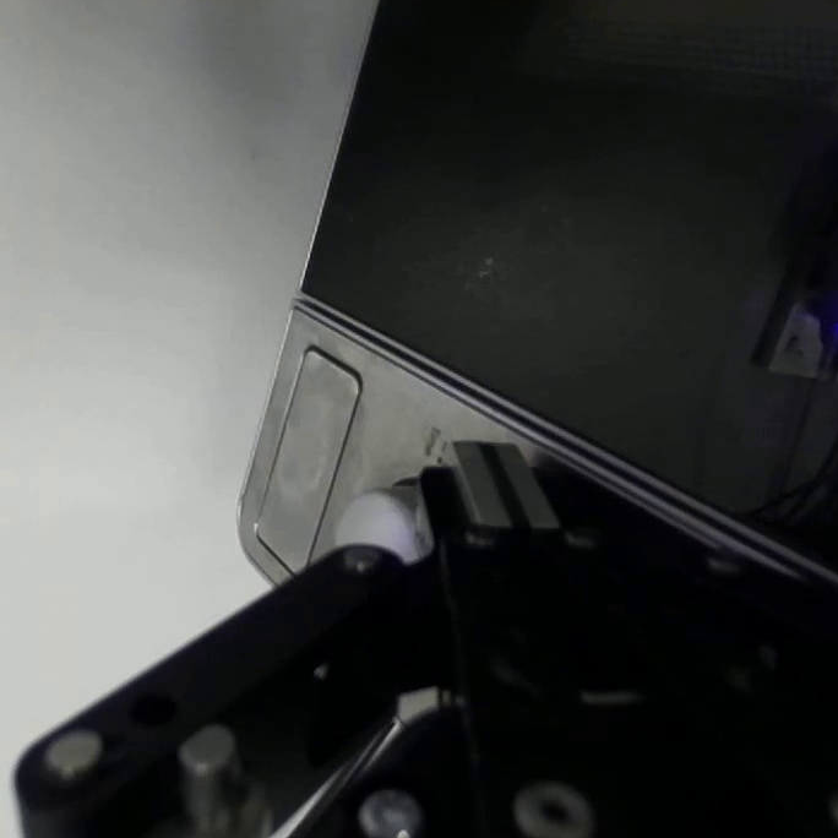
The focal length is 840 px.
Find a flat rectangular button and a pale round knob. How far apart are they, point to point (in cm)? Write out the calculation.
Flat rectangular button: at (308, 455), depth ≈ 22.9 cm
Pale round knob: at (373, 522), depth ≈ 18.9 cm
Offset in the image plane ≈ 2.0 cm
Depth offset = 22.9 - 18.9 = 4.0 cm
Total distance = √(offset in the image plane² + depth offset²) = √(2.0² + 4.0²) = 4.5 cm
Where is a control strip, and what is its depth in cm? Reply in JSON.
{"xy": [393, 403], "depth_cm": 20.3}
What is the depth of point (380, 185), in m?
0.213
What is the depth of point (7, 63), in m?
0.186
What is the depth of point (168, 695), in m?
0.092
